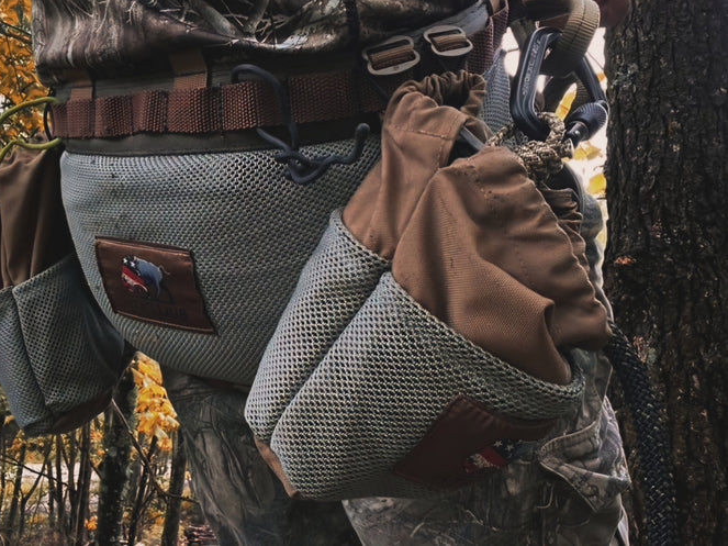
Which is at less depth: the gray mesh pouch at (393, 398) or the surface at (120, 12)?
The gray mesh pouch at (393, 398).
Report the depth value at the brown canvas bag at (427, 320). Measure in meters.
Approximately 0.774 metres.
Distance of the black carabiner at (528, 92) relative to the brown canvas bag at (427, 320) in meters?
Approximately 0.213 metres.
Depth reading at the black carabiner at (528, 92) in meters?
Approximately 0.876 metres.
What distance separates the gray mesh pouch at (393, 398) from the surface at (170, 171) in meters?
Approximately 0.288 metres.
Any idea how far the surface at (410, 135) is from the surface at (541, 390) in meters?
Approximately 0.205 metres.
